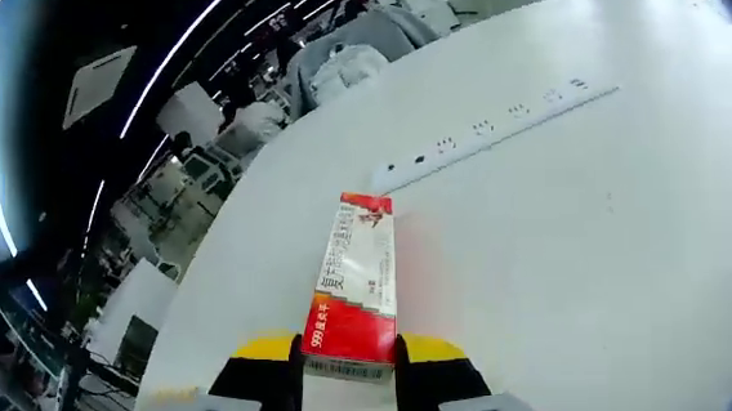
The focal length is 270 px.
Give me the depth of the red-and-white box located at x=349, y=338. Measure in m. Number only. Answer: 0.108
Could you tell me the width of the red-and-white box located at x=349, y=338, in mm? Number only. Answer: 38
